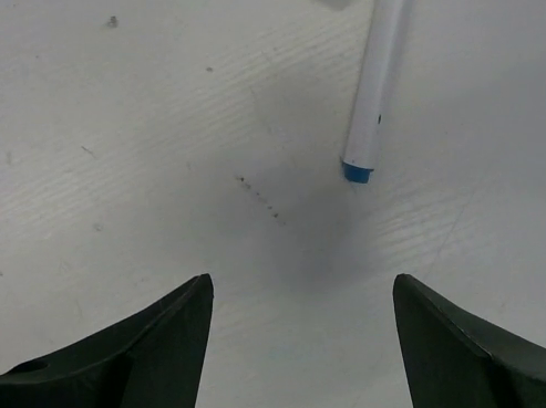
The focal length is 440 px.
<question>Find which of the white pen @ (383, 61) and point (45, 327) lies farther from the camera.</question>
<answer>point (45, 327)</answer>
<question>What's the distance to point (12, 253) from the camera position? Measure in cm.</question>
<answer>roughly 19.5 centimetres</answer>
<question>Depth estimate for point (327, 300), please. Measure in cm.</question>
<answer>roughly 19.4 centimetres</answer>
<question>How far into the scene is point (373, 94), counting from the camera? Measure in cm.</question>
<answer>roughly 17.5 centimetres</answer>
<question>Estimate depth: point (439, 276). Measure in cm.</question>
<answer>roughly 18.9 centimetres</answer>
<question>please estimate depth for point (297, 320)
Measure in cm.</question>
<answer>roughly 19.6 centimetres</answer>
